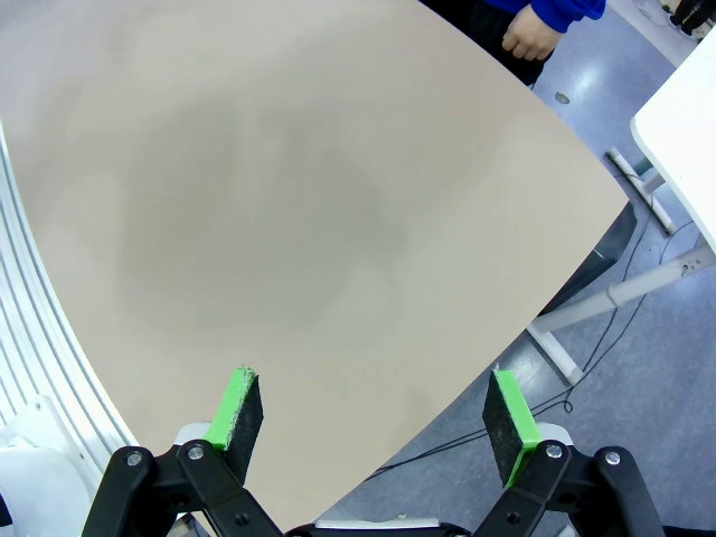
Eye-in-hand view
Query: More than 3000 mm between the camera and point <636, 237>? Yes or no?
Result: No
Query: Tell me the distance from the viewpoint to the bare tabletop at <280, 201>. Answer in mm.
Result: 379 mm
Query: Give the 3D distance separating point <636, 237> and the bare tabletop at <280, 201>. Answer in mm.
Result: 1709 mm
